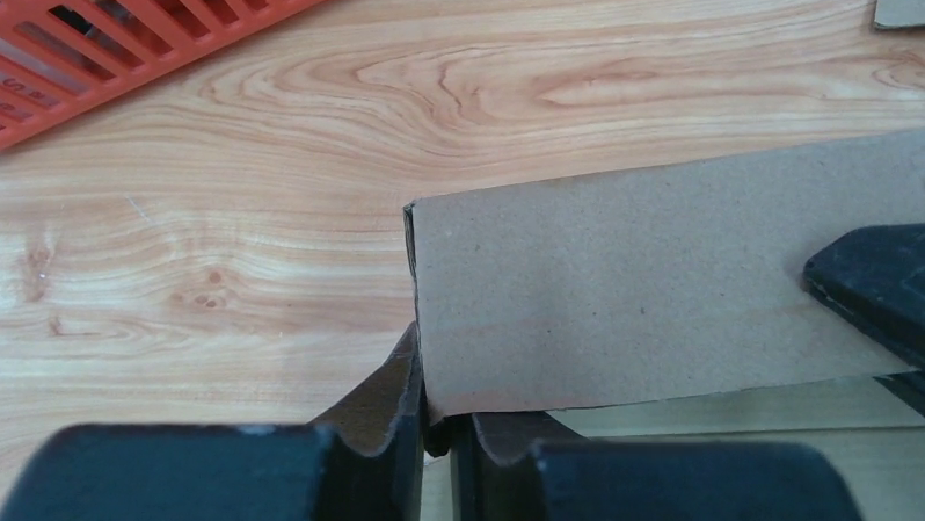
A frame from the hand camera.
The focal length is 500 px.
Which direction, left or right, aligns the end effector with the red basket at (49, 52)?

Left.

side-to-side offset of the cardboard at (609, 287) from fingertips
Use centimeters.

3.2 centimetres right.

